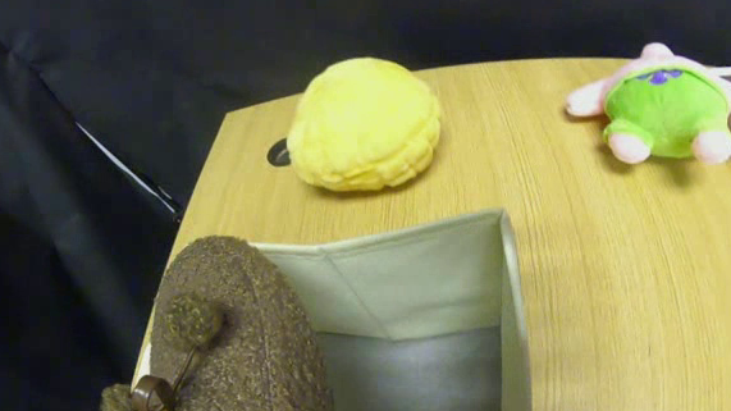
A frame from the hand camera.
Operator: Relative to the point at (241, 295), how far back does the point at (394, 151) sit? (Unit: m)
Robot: 0.227 m
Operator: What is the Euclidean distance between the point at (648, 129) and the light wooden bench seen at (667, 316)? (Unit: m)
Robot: 0.190 m
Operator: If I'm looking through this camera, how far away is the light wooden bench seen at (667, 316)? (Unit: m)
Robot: 0.273 m
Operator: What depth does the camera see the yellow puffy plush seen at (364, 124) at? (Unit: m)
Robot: 0.373 m
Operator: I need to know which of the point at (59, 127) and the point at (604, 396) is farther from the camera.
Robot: The point at (59, 127)
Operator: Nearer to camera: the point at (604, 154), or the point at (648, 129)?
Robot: The point at (648, 129)
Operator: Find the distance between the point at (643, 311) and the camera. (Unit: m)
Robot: 0.284 m
